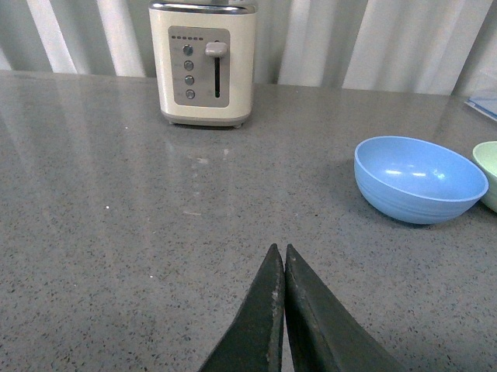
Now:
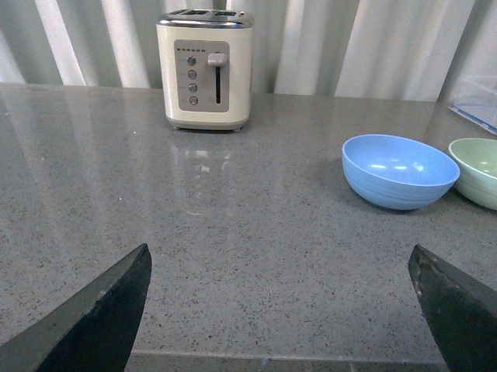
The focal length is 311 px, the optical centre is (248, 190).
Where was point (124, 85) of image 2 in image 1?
[118, 73]
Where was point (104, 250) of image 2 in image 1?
[85, 271]
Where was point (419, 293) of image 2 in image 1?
on the gripper
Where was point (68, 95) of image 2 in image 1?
[57, 84]
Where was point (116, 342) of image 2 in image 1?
on the gripper
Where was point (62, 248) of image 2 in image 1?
[38, 268]
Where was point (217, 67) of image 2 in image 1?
[217, 58]
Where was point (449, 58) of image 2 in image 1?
[467, 48]
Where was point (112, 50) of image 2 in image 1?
[104, 35]
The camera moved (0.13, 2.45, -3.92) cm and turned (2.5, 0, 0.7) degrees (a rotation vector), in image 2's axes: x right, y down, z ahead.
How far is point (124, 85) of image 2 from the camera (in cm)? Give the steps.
In image 1: (118, 73)
Lens distortion: small
Corrected for the turn = (118, 73) rotated by (-2.5, 0, -0.7) degrees = (119, 90)
Disparity in x = 119 - 124 = -5 px, too small to triangulate
Estimated depth ≈ 78.2 cm
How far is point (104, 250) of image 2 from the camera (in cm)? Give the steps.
In image 1: (85, 271)
Lens distortion: small
Corrected for the turn = (85, 271) rotated by (-2.5, 0, -0.7) degrees = (84, 288)
Disparity in y = 288 - 250 = 38 px
Pixels from centre = 288 - 190 = 98 px
Depth = (focal length · move down - pixels from centre · move ahead) / disparity = (311 · 2.45 - 98 · (-3.92)) / 38 = (761.95 - (-384.16)) / 38 = 1146.11 / 38 = 30.2 cm
